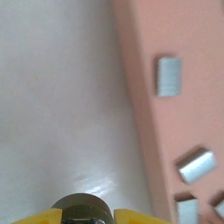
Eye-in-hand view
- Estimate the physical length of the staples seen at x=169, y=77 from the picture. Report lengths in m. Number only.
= 0.021
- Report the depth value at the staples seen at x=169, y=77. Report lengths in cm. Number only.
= 14.7
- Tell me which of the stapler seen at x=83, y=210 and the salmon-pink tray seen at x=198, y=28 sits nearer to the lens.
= stapler
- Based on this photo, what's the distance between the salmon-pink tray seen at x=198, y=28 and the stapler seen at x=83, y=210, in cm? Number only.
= 11.5
